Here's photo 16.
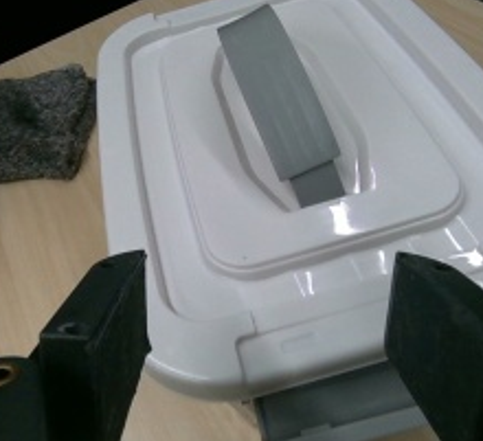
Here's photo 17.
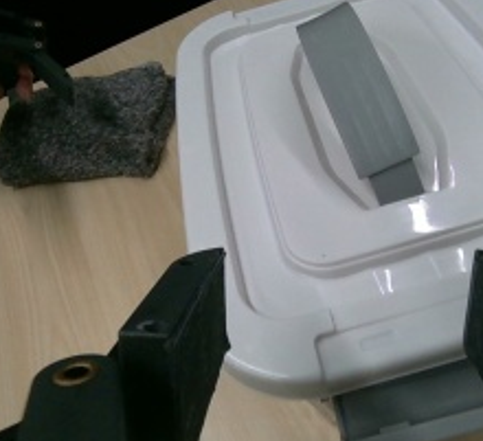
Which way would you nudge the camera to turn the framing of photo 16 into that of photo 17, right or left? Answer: left
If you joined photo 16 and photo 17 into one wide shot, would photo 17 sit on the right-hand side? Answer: no
